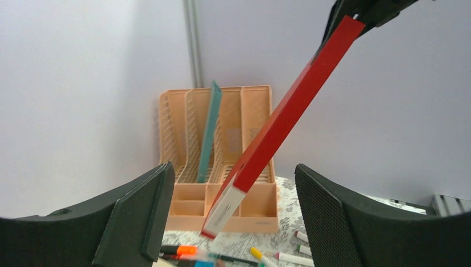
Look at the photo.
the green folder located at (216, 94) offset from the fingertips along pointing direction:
31.9 cm
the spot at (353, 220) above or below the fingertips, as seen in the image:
below
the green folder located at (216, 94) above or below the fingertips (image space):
above
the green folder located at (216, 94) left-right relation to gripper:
left
